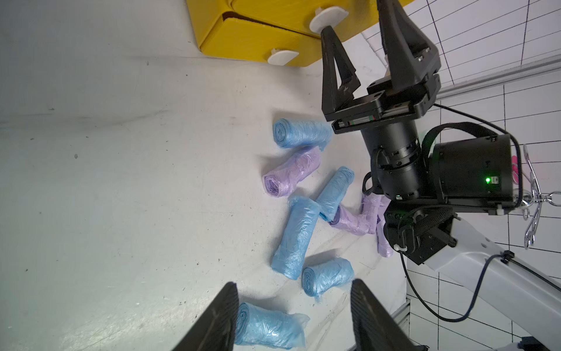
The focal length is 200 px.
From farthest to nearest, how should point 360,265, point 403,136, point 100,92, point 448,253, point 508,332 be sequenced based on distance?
point 508,332 → point 360,265 → point 448,253 → point 403,136 → point 100,92

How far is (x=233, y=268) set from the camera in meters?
0.25

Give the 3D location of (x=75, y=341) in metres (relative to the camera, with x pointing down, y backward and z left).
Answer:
(0.121, -0.155, 0.169)

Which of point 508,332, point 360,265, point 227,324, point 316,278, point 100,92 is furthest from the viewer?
point 508,332

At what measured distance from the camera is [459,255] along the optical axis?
0.23 m

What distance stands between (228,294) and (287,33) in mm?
244

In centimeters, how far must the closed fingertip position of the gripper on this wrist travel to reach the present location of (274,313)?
20.6

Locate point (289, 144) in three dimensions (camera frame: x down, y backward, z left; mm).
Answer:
(-43, -294, -1)

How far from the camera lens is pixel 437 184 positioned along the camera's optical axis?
20.9 cm

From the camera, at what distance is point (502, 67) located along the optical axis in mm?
590

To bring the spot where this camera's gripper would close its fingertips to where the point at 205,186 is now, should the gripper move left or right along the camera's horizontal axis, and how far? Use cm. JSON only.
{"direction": "left", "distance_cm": 9.6}

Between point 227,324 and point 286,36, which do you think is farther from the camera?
point 286,36

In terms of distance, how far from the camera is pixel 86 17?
162 mm

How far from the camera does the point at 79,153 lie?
15.8 centimetres

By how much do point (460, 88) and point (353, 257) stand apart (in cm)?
67.8

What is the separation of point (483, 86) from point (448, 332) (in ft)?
2.47

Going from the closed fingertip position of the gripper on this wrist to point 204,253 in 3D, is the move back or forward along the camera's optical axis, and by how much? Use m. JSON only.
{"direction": "forward", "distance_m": 0.129}

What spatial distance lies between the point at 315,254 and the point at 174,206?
0.25 metres

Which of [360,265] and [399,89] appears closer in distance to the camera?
[399,89]

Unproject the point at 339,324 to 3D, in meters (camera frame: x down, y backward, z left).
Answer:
(0.288, -0.408, -0.103)

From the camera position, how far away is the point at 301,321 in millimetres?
292

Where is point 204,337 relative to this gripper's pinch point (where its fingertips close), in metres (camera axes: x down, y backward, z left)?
(-0.002, 0.033, 0.027)

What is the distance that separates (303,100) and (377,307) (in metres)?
0.32

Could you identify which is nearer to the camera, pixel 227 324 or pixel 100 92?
pixel 227 324

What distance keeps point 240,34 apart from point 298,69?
0.513 feet

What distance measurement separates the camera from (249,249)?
265 mm

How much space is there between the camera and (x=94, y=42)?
6.52 inches
